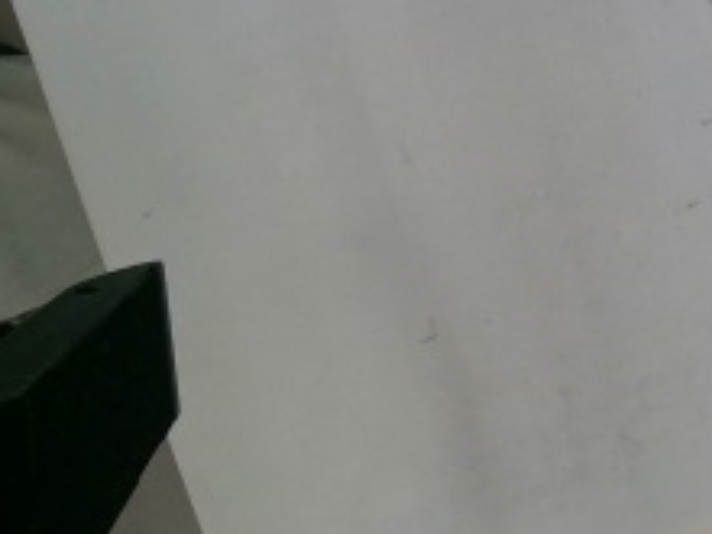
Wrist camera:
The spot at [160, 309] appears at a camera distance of four inches.
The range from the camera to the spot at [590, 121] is ten inches.
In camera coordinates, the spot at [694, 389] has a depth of ten inches.
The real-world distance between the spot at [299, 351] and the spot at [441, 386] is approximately two inches.
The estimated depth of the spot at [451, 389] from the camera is ten inches.
